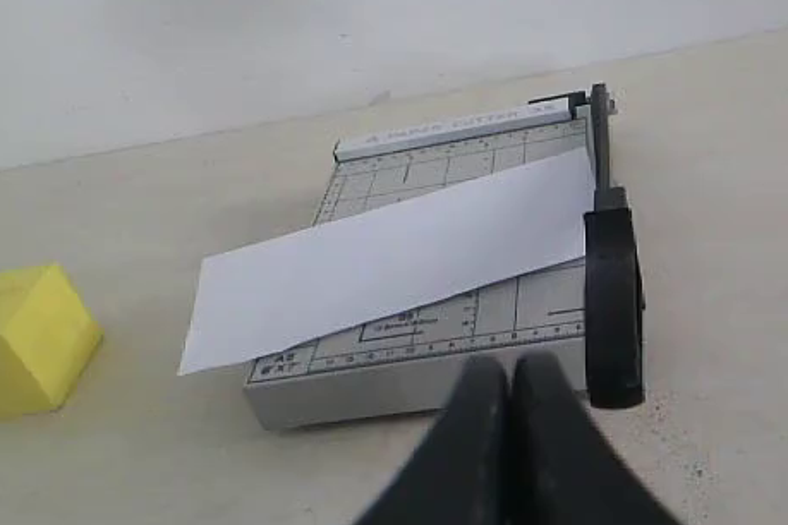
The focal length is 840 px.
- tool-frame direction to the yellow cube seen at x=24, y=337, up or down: Down
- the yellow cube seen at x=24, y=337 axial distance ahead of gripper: 0.311 meters
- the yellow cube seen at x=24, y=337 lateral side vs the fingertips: Left
